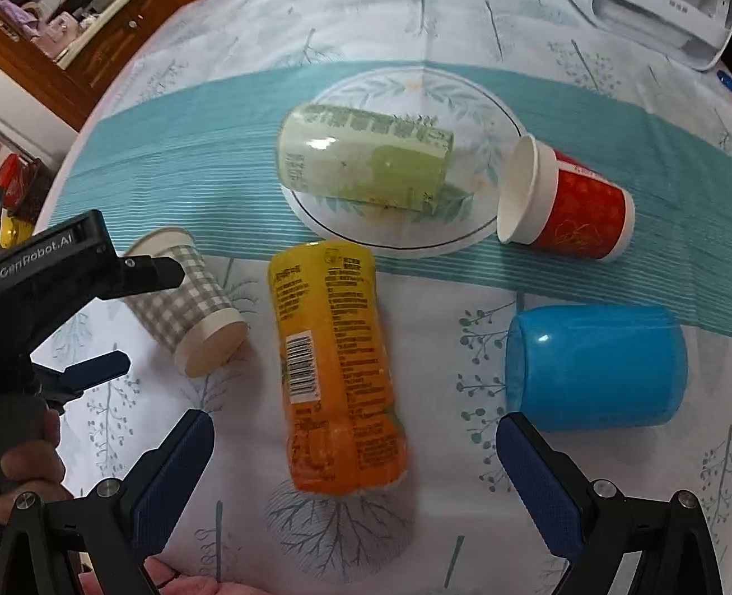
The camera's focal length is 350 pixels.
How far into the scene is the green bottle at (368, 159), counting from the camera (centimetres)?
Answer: 19.5 centimetres or so.
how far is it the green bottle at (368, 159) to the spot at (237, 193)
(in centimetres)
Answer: It's about 13.8 centimetres.
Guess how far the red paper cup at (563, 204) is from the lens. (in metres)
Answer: Roughly 0.165 metres from the viewpoint.
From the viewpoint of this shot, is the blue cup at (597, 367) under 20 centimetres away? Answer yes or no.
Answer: Yes.
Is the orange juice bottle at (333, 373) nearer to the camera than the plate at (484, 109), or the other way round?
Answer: Looks like the orange juice bottle.
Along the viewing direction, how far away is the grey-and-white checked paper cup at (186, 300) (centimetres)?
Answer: 19.0 centimetres from the camera.
